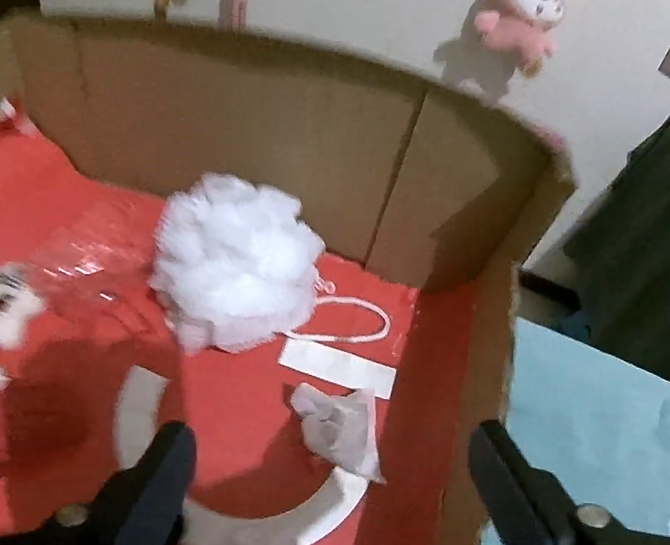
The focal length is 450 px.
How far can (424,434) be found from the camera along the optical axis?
0.221 meters

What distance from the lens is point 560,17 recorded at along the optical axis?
0.710 m

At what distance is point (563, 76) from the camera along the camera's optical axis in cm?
84.8

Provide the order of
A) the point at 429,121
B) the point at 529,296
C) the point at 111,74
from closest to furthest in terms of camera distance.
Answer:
the point at 429,121
the point at 111,74
the point at 529,296

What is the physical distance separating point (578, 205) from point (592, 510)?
47.42 inches

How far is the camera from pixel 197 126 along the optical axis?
9.69 inches

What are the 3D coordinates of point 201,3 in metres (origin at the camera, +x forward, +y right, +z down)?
(0.963, -0.341, -0.708)

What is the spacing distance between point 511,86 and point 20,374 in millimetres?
1051

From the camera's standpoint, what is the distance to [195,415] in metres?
0.213

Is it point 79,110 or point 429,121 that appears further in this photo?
point 79,110

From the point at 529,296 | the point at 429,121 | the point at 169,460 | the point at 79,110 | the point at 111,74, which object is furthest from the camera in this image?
the point at 529,296

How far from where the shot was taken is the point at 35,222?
0.861 feet

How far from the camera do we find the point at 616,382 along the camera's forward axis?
0.928 feet

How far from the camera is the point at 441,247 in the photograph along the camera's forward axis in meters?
0.259

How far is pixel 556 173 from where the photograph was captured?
0.190 m

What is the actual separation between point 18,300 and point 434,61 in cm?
97.8

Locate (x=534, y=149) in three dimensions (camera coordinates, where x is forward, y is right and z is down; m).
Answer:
(0.195, 0.097, -0.062)

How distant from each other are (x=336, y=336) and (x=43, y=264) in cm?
17.2

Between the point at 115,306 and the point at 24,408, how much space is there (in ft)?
0.260

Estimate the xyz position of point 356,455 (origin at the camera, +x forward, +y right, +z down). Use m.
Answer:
(0.205, 0.011, 0.090)

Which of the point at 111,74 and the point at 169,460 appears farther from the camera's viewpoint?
the point at 111,74

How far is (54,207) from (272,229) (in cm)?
19.0

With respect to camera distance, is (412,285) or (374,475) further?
(412,285)
